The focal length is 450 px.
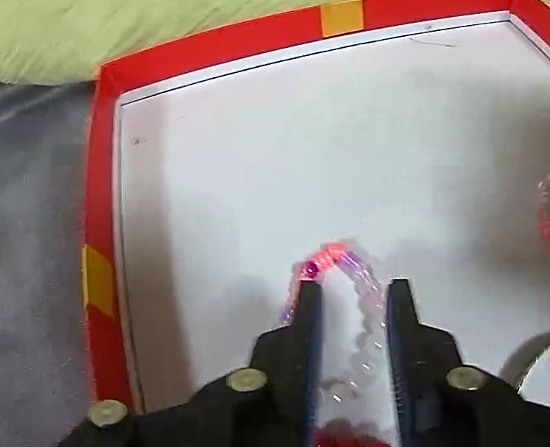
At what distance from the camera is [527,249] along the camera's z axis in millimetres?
162

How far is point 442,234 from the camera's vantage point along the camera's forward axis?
0.173m

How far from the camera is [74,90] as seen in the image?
271 millimetres

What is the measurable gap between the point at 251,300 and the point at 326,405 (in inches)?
1.93

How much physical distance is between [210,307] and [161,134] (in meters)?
0.099

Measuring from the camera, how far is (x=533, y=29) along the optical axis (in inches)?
9.06

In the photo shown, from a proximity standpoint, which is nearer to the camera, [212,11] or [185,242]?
[185,242]

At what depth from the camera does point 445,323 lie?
0.503 ft

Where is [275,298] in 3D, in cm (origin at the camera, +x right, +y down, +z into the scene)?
(0.0, 2.9, 17.1)

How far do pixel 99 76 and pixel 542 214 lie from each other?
0.227m

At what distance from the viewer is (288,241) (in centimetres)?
18.2

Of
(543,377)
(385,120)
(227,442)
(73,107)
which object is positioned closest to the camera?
(227,442)

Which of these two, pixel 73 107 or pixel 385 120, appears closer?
pixel 385 120

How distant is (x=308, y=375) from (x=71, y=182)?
18.8 cm

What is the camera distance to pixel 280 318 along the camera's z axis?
0.166 m

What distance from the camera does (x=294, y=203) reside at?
0.192 meters

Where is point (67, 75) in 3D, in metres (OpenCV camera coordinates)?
(-0.127, -0.083, 0.240)

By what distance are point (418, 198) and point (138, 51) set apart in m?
0.166

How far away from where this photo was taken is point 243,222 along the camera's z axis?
7.51 inches

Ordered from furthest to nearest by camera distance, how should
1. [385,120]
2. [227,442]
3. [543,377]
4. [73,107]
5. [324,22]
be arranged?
1. [73,107]
2. [324,22]
3. [385,120]
4. [543,377]
5. [227,442]

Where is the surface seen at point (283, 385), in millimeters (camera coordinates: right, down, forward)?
(1, 31, 84)

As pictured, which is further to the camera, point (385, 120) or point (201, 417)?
point (385, 120)

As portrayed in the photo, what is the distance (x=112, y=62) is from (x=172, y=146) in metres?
0.062
